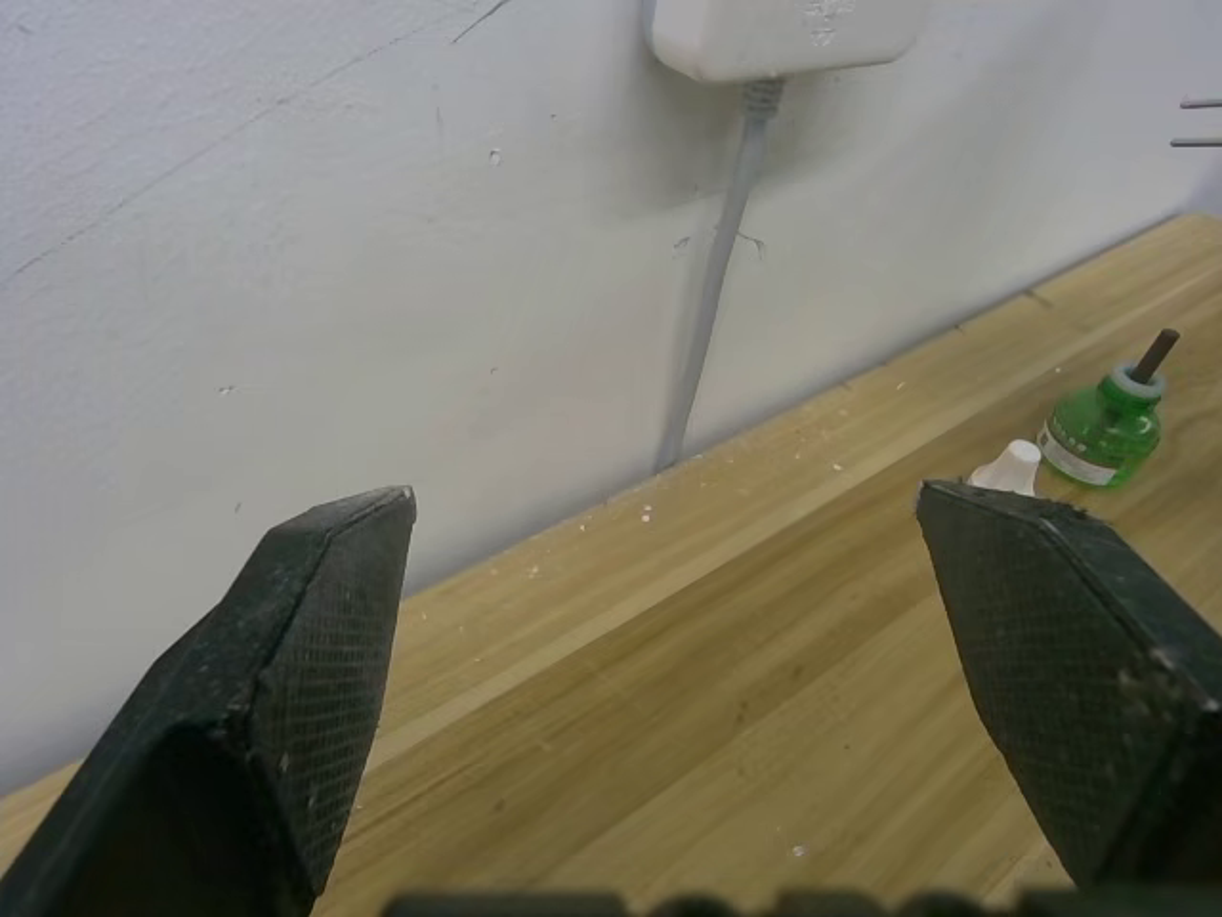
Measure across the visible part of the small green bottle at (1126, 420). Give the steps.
Actual size ≈ 4.0 cm
Opposite edges: (1100, 380), (1149, 454)
Size in the image = √((1149 − 1100)² + (454 − 380)²) = 89 px
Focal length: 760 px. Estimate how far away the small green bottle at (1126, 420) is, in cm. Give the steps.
Depth = focal length × actual size ÷ size in the image = 760 × 4.0 ÷ 89 = 34.2 cm
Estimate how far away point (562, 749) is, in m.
0.253
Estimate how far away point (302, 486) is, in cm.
24.4
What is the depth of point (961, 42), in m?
0.300
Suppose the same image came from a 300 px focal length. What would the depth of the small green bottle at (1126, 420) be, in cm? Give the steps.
Depth = focal length × actual size ÷ size in the image = 300 × 4.0 ÷ 89 = 13.5 cm
